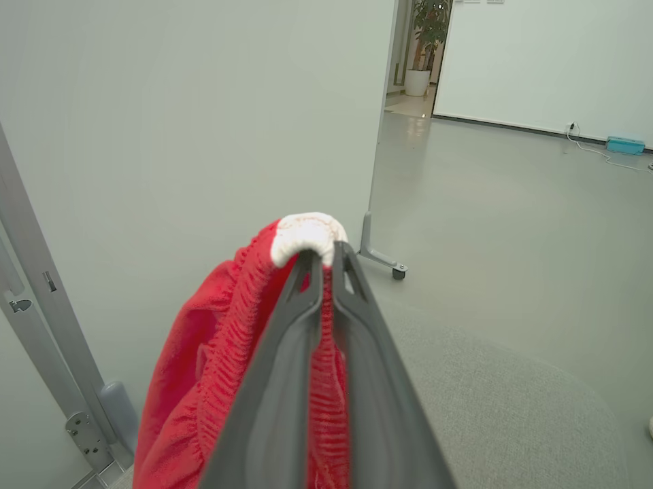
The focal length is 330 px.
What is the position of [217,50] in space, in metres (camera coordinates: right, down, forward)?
(-0.188, -0.335, 0.548)

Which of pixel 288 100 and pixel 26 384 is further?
pixel 288 100

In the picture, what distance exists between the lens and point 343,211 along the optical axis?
3.663 feet

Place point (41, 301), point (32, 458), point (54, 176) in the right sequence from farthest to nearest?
point (32, 458) → point (41, 301) → point (54, 176)

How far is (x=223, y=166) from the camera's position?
0.645m

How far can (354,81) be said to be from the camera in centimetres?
93.7

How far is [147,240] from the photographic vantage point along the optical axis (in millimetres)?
558

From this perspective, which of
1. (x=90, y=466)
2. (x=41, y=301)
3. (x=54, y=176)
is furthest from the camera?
(x=90, y=466)

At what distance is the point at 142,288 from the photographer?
581mm

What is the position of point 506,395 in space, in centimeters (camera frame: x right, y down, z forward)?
(27.5, 23.2, 52.0)

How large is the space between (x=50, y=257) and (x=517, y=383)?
2.398 feet

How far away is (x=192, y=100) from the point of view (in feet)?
1.779

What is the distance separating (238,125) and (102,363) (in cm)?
50.3

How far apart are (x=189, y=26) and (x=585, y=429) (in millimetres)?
846

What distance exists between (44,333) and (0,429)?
151 mm

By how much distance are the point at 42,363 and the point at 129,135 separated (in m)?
0.367

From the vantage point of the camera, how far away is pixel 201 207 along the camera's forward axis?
0.631m

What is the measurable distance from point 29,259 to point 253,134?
0.441 metres

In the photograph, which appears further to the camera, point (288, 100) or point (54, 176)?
point (288, 100)

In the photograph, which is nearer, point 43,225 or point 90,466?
point 43,225

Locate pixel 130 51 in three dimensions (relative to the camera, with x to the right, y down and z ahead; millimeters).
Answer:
(-274, -270, 435)

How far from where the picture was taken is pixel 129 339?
593 millimetres

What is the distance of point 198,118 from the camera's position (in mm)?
563
